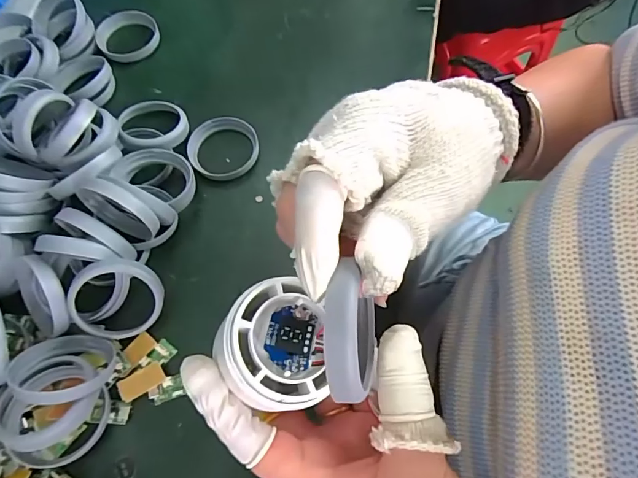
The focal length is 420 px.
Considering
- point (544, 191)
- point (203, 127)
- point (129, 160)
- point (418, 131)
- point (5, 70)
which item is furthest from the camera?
point (5, 70)

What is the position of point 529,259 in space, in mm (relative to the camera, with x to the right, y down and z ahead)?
(103, 10, 206)

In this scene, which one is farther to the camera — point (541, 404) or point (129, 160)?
point (129, 160)

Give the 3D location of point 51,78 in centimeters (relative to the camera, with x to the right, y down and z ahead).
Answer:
(-24.9, -15.0, 39.6)

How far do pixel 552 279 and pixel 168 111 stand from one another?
34.1cm

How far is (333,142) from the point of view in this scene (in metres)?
0.16

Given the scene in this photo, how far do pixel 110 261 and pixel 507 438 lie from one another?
10.02 inches

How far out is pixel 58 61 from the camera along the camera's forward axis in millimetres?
399

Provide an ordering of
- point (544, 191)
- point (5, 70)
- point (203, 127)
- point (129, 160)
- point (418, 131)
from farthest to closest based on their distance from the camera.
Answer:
point (5, 70) → point (203, 127) → point (129, 160) → point (544, 191) → point (418, 131)

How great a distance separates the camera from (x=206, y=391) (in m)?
0.19

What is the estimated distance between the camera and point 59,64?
40.0 centimetres

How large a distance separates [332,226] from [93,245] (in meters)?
0.20

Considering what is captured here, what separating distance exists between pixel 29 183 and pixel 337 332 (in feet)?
0.91

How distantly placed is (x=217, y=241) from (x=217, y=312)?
5.7cm

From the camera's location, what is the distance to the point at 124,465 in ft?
0.88

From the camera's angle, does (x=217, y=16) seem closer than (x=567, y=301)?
No

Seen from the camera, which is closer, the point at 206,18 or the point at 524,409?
the point at 524,409

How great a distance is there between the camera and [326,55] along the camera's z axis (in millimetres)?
425

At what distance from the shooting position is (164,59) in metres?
0.42

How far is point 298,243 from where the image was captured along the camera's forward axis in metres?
0.16

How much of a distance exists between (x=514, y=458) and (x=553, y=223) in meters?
0.11

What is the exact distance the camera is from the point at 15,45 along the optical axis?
39.4 cm

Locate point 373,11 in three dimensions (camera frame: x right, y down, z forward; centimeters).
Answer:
(5.6, -23.4, 43.3)
